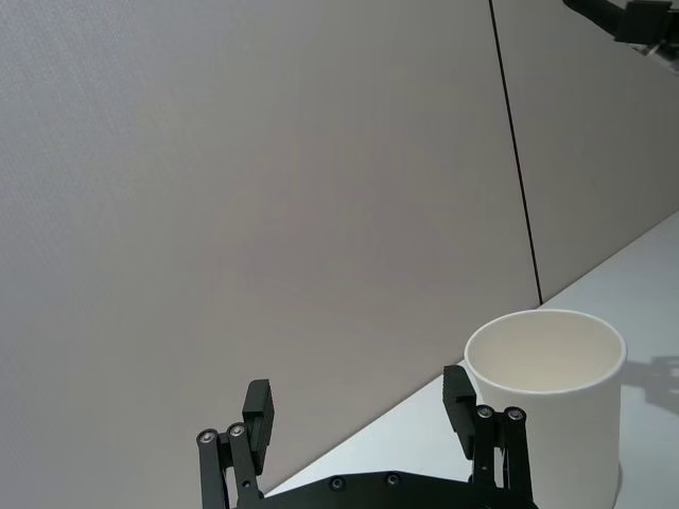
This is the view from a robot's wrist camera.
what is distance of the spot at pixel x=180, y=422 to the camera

approx. 30.3 cm

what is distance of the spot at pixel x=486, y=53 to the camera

approx. 41.2 cm

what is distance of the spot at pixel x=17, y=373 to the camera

approx. 25.2 cm

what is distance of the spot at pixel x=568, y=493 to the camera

approx. 25.0 cm

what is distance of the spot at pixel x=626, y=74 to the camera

approx. 53.3 cm

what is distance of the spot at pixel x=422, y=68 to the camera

approx. 37.6 cm

